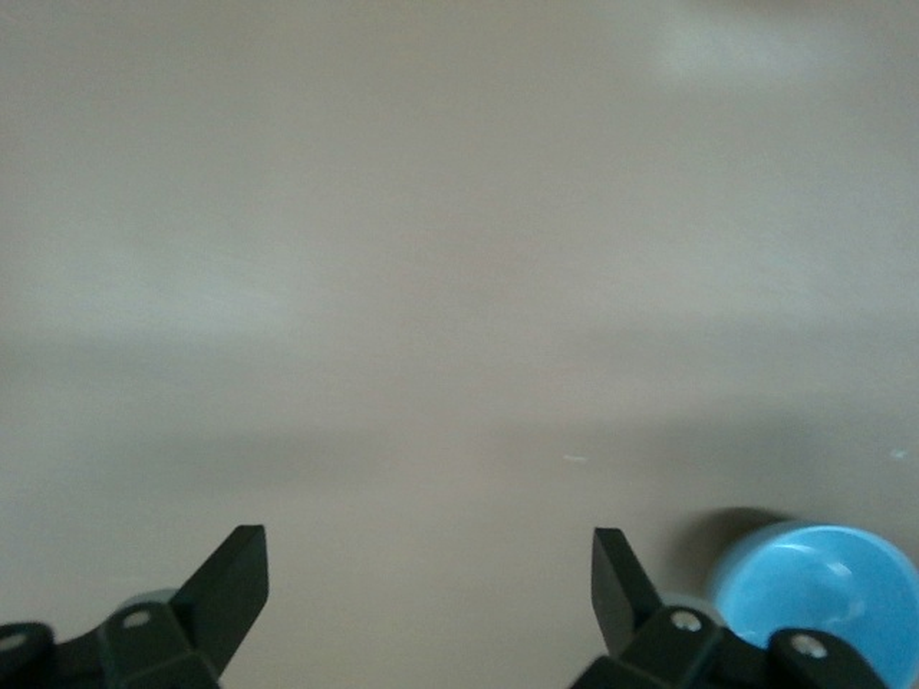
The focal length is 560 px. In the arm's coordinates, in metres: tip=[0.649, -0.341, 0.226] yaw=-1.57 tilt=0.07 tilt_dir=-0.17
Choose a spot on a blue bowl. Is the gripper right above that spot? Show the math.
Blue bowl: at (837, 580)
Where the gripper would land: (446, 431)
Gap right in the picture ≈ 0.266 m
Gap up in the picture ≈ -0.105 m
Picture right, in the arm's axes = (cos(yaw), sin(yaw)) = (cos(-1.57), sin(-1.57)) = (0.001, -1.000)
Picture up, in the arm's axes = (-sin(yaw), cos(yaw)) = (1.000, 0.001)
Move = gap right · picture right + gap up · picture up = 0.266 · (0.001, -1.000) + (-0.105) · (1.000, 0.001) = (-0.105, -0.266) m
Goal = tip + move = (0.649, -0.341) + (-0.105, -0.266) = (0.544, -0.607) m
Distance to move = √((-0.105)² + (-0.266)²) = 0.286 m
Lined up (within 0.02 m)? 0.286 ≥ 0.02, so no
